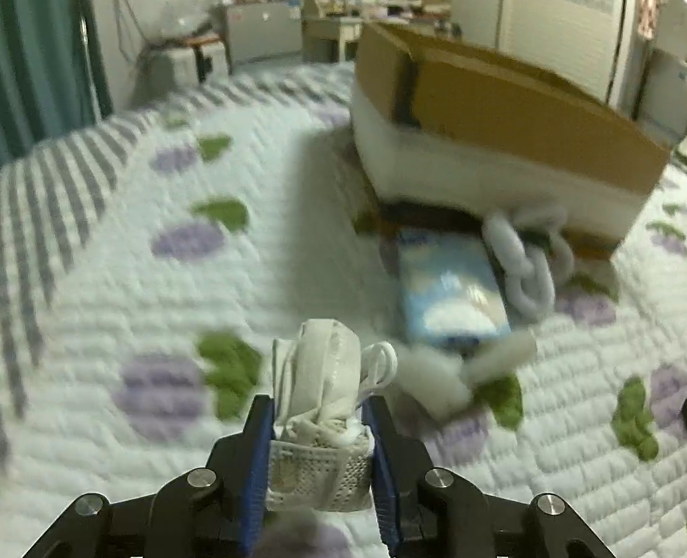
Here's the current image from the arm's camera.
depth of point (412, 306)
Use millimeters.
177 mm, roughly.
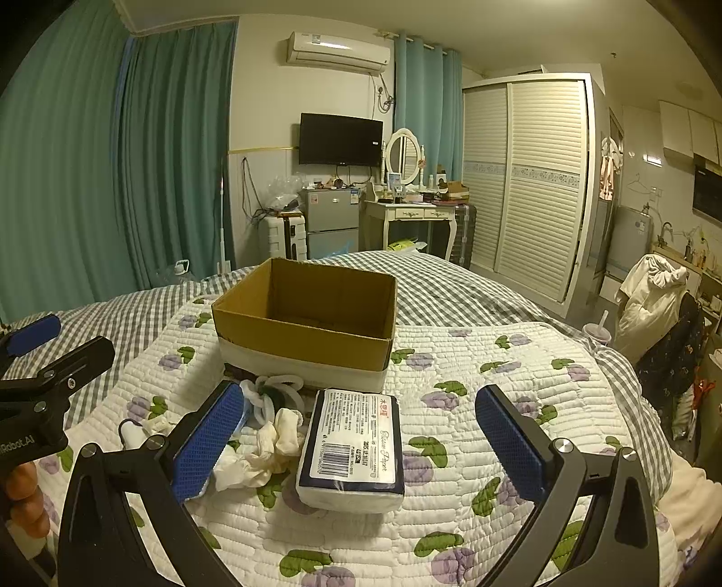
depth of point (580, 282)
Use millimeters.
1784 mm, roughly.
